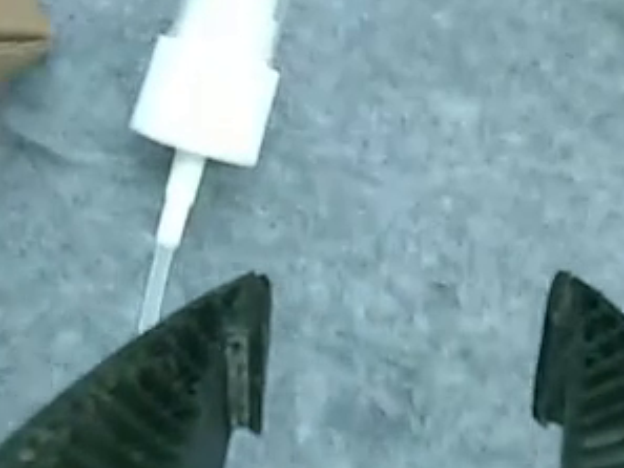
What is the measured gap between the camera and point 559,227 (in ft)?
0.56

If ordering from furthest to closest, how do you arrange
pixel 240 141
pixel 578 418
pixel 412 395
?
pixel 412 395, pixel 240 141, pixel 578 418

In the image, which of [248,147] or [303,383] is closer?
[248,147]

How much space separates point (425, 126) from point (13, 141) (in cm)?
7.8

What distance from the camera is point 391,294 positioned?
17.7 cm

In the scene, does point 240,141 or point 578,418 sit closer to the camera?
point 578,418

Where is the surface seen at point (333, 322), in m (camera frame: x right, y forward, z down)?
(0.004, 0.180, 0.016)

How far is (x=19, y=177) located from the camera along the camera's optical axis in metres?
0.18

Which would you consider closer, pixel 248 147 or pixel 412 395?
pixel 248 147

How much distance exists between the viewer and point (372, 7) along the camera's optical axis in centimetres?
16.8

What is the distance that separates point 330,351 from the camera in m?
0.18

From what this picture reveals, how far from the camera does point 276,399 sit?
0.18 m

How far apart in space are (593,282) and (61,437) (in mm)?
106

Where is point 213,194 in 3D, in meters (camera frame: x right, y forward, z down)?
(-0.018, 0.178, -0.008)

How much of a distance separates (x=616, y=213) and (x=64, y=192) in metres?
0.10

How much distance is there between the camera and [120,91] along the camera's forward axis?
6.95 inches

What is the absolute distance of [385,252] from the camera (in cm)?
17.6

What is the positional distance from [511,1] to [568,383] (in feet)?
0.27

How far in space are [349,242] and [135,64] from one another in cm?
5.2

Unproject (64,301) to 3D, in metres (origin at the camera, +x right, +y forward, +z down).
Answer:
(-0.047, 0.185, 0.013)

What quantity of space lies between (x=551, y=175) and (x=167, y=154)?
71mm

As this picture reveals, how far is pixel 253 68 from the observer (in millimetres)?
156

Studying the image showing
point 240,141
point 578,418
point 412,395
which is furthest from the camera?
point 412,395
